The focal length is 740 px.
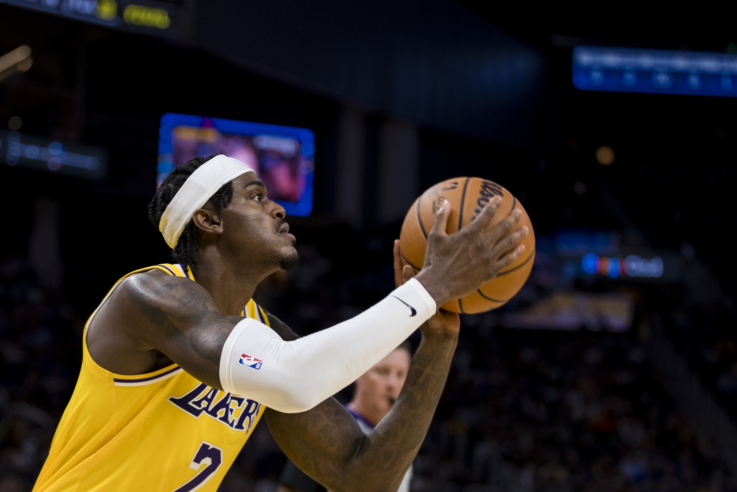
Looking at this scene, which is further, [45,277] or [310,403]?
[45,277]

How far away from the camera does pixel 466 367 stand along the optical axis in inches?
609

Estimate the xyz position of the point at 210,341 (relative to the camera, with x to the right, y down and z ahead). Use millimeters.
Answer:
(-428, 257, 2004)

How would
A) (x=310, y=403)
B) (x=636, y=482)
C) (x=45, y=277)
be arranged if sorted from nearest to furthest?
1. (x=310, y=403)
2. (x=636, y=482)
3. (x=45, y=277)

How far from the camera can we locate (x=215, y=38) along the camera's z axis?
12779mm

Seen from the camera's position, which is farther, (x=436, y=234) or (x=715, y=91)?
(x=715, y=91)

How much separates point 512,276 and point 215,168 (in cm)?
103

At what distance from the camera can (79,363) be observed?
11.4 meters

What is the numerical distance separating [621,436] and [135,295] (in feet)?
43.3

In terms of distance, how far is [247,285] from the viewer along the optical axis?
8.11 feet

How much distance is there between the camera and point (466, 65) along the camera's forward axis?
18.1m

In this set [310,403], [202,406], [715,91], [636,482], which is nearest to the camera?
[310,403]

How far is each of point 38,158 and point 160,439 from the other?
1195 centimetres

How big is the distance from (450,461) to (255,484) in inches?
140

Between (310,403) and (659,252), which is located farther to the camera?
(659,252)

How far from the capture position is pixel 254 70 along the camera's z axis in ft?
48.7

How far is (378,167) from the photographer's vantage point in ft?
59.7

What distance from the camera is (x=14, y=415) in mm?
9092

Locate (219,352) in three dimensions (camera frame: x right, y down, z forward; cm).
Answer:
(-40, 28, 197)

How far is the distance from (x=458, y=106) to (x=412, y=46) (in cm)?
253

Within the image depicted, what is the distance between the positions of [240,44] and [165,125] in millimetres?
3862

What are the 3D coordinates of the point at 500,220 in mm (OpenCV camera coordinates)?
(396, -76, 2228)

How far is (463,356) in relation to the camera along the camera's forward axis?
51.5 feet
